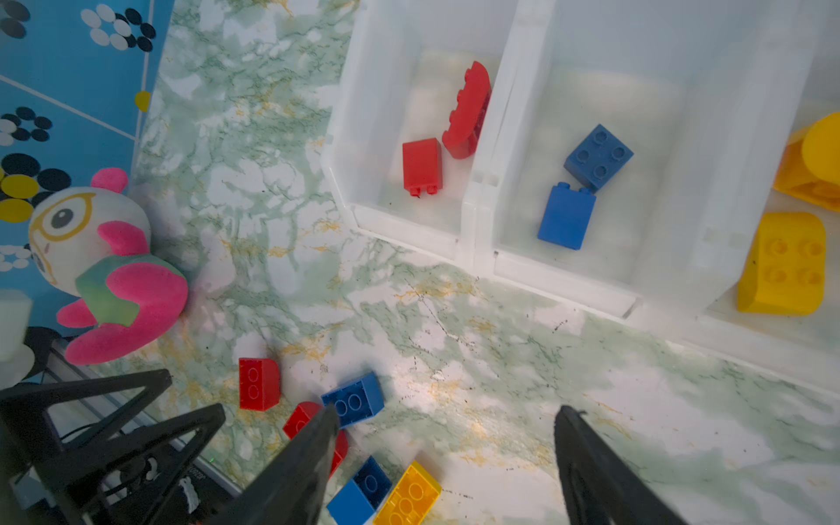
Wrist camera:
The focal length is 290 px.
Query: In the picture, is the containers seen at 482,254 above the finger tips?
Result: yes
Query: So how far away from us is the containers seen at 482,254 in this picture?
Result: 20.9 cm
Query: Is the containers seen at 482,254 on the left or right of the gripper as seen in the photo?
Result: right
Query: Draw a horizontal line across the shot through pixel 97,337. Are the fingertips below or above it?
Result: below
